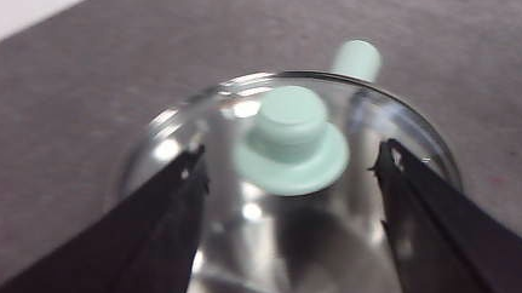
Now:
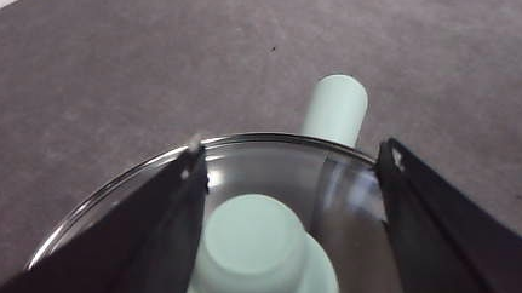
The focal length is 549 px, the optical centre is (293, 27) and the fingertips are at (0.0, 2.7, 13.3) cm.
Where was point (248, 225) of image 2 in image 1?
[289, 100]
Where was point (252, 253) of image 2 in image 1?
[290, 114]
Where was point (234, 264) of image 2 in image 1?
[278, 118]
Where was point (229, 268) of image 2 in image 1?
[275, 119]
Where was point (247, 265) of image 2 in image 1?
[286, 119]
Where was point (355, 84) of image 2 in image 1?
[372, 49]
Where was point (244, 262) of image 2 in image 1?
[284, 117]
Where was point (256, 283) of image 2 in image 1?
[292, 130]
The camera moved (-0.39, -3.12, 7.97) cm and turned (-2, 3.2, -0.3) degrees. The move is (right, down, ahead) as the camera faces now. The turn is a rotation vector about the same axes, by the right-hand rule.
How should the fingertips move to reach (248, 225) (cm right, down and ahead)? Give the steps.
Match in image 1: (289, 100)
Lens distortion: small
Corrected for the turn = (289, 100) rotated by (2, -3.2, 0.3) degrees = (258, 81)
Shift in y = 81 - 225 = -144 px
Pixels from centre = 81 - 27 = 54 px
Depth = (focal length * move down - pixels from centre * move ahead) / shift = (549 * (-3.12) - 54 * 7.97) / (-144) = (-1712.88 - 430.38) / (-144) = -2143.26 / (-144) = 14.9 cm
Right of the camera = (x - centre x) * depth / focal length = (248 - 293) * 14.9 / 549 = -1.2 cm
Down from the camera = (y - centre y) * depth / focal length = (225 - 27) * 14.9 / 549 = 5.4 cm
Offset = (right, down, depth) - fingertips = (-1.2, 5.4, 14.9) - (0.0, 2.7, 13.3) = (-1.2, 2.7, 1.6) cm
Is that point where the fingertips would close? no
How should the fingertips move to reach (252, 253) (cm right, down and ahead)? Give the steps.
Match in image 1: (290, 114)
Lens distortion: small
Corrected for the turn = (290, 114) rotated by (2, -3.2, 0.3) degrees = (259, 94)
Shift in y = 94 - 253 = -159 px
Pixels from centre = 94 - 27 = 67 px
Depth = (focal length * move down - pixels from centre * move ahead) / shift = (549 * (-3.12) - 67 * 7.97) / (-159) = (-1712.88 - 533.99) / (-159) = -2246.87 / (-159) = 14.1 cm
Right of the camera = (x - centre x) * depth / focal length = (252 - 293) * 14.1 / 549 = -1.1 cm
Down from the camera = (y - centre y) * depth / focal length = (253 - 27) * 14.1 / 549 = 5.8 cm
Offset = (right, down, depth) - fingertips = (-1.1, 5.8, 14.1) - (0.0, 2.7, 13.3) = (-1.1, 3.1, 0.8) cm
Is that point where the fingertips would close? no
